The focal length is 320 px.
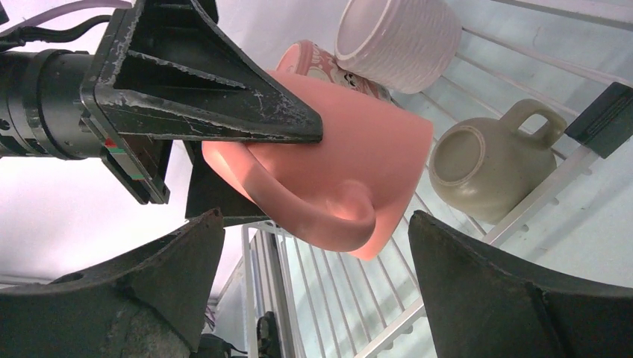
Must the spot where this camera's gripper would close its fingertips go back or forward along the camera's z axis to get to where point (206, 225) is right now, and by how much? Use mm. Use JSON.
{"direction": "back", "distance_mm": 26}

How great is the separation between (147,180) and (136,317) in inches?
3.84

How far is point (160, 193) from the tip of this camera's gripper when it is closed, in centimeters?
9.0

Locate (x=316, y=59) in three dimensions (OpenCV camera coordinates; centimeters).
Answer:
(-0.3, -11.8, 31.7)

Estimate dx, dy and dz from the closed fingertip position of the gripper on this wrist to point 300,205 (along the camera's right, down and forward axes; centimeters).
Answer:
(-0.5, -0.7, -3.1)

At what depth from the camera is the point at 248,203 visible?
20.1 centimetres

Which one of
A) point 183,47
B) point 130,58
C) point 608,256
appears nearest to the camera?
point 130,58

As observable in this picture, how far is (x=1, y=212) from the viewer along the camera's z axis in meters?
0.552

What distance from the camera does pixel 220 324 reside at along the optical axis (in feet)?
2.459

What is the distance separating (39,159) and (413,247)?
0.625 m

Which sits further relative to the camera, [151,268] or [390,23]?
[390,23]

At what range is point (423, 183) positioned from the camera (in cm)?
34.8

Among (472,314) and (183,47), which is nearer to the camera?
(472,314)

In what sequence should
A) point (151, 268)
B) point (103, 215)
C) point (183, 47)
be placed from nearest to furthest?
point (151, 268), point (183, 47), point (103, 215)

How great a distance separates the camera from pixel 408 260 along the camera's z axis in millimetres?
334

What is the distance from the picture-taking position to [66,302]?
0.055 metres

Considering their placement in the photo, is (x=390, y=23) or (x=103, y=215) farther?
(x=103, y=215)

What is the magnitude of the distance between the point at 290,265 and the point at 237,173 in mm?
449

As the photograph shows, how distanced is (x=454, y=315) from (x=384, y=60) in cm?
23.7

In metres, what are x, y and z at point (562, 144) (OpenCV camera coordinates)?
(0.176, -0.025, 0.230)

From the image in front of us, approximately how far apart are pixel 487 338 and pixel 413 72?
0.264m

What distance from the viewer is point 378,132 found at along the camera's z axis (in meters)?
0.139

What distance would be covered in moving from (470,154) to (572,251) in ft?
0.342

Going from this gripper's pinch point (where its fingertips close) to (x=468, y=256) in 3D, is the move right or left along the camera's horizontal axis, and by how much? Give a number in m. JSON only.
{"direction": "right", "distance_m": 0.044}

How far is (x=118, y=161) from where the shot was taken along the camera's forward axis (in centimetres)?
14.2

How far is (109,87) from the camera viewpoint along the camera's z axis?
0.109 m

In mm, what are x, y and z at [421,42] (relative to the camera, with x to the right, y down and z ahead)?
(89, -119, 278)
